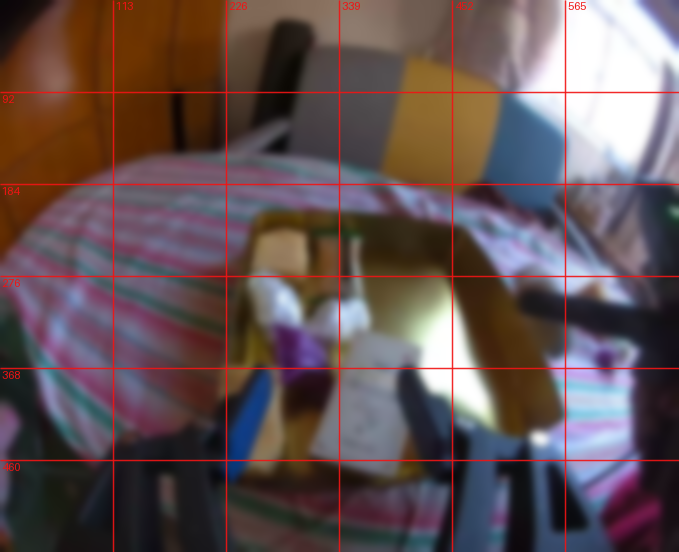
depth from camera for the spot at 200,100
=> 36.8 inches
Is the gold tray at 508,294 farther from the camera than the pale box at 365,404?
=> Yep
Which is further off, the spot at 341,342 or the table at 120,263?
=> The table at 120,263
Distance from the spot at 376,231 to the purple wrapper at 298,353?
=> 8.2 inches
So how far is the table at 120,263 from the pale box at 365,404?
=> 13.7 inches
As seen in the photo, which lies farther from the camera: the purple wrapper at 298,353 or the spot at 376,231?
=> The spot at 376,231
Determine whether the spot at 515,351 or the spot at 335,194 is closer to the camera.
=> The spot at 515,351
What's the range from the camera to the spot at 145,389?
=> 6.9 inches
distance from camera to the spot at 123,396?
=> 6.5 inches
